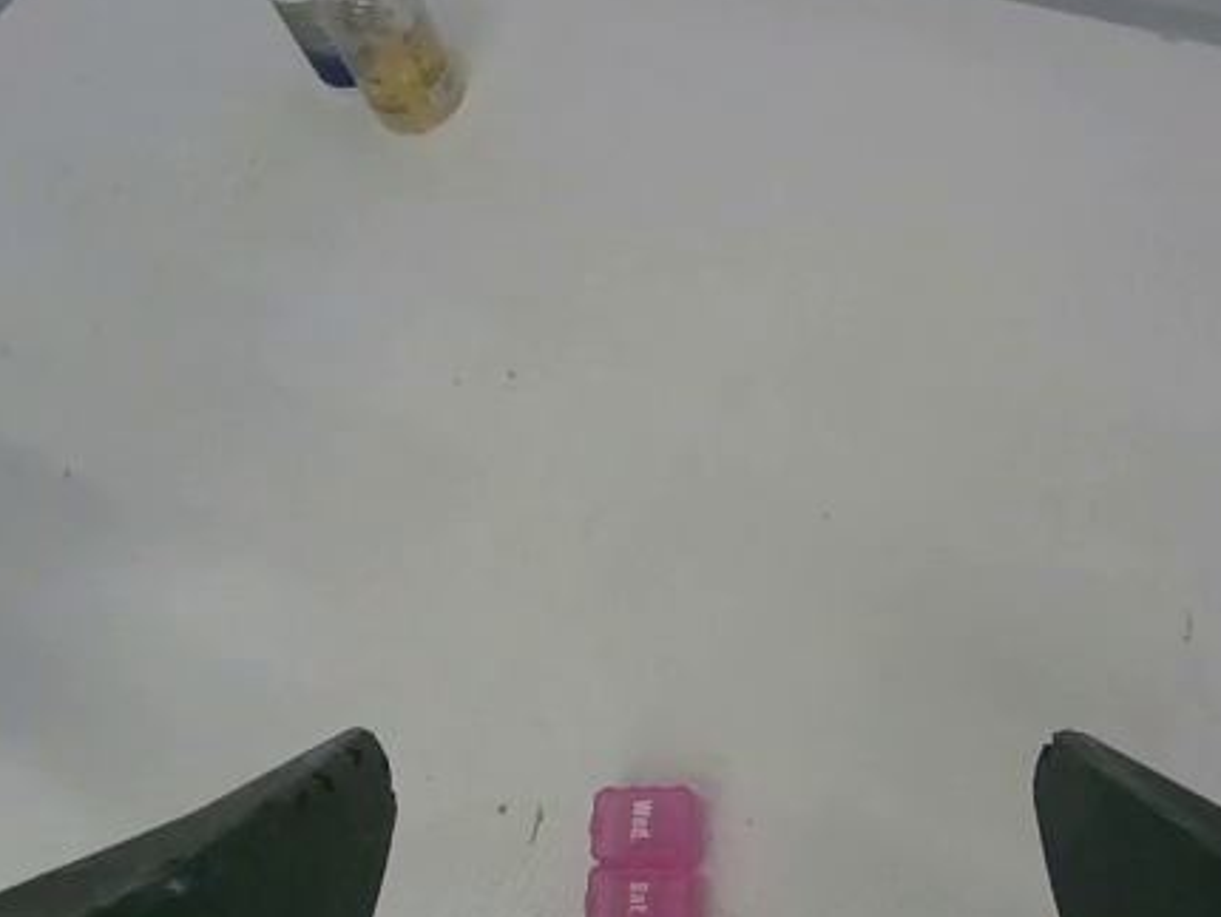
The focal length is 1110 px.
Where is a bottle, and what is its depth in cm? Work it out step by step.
Location: (370, 9)
Opposite edges: (339, 48), (421, 2)
Size in pixels = sqrt((421 - 339)**2 + (48 - 2)**2) = 94 px
True size ~ 4.7 cm
Distance = focal length * true size / size in pixels = 1110 * 4.7 / 94 = 55.5 cm
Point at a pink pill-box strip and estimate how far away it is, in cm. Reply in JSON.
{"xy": [643, 909], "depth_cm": 39.7}
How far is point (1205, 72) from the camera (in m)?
0.52
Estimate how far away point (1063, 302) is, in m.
0.48
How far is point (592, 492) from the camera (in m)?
0.49
